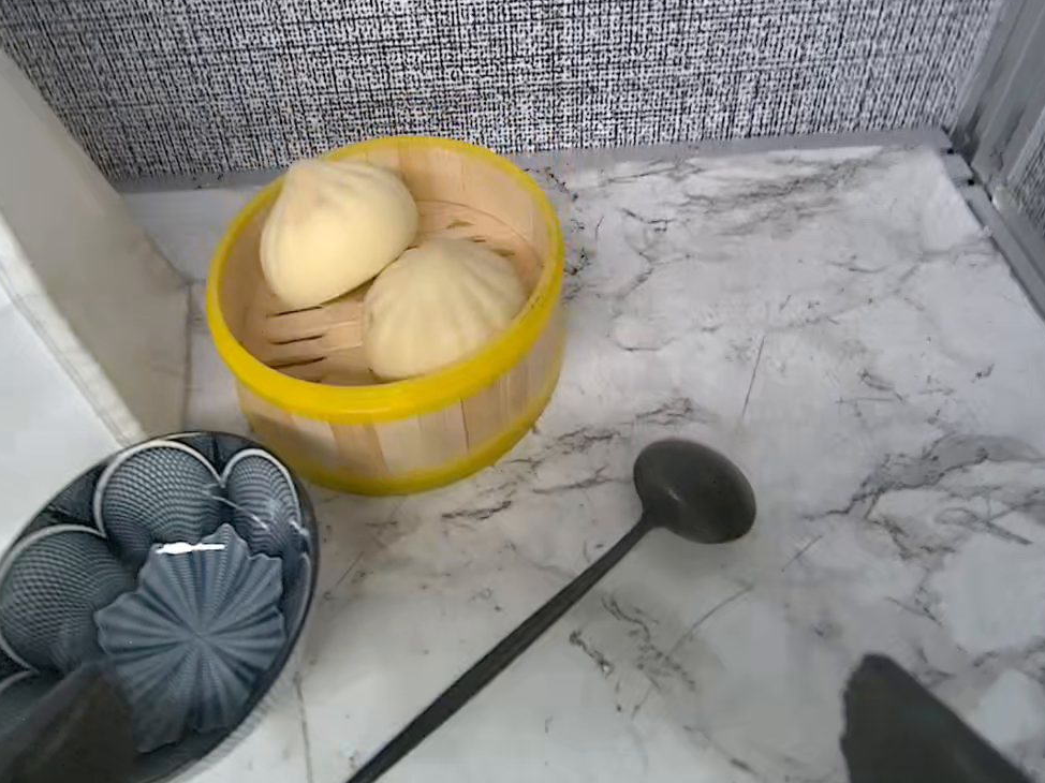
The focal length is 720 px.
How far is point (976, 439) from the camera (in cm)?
31.7
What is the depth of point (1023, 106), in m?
0.413
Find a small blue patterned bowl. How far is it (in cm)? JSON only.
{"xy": [192, 504], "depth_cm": 28.4}
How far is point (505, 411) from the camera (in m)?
0.311
